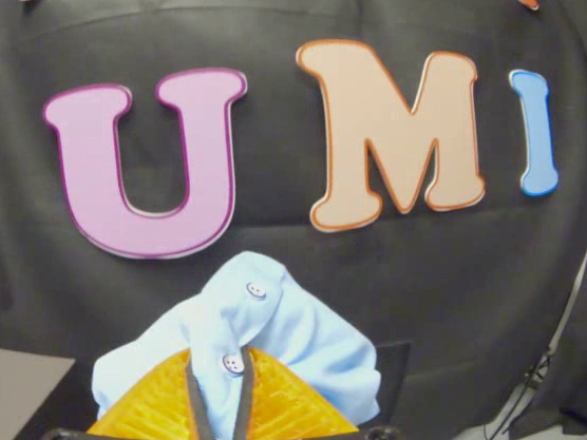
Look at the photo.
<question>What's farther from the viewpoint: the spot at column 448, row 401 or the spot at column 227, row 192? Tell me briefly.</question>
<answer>The spot at column 448, row 401, I'd say.</answer>
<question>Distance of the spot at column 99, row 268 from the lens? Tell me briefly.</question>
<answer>Estimated at 458 mm.</answer>
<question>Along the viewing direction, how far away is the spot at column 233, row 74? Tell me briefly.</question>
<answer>The depth is 434 mm.</answer>
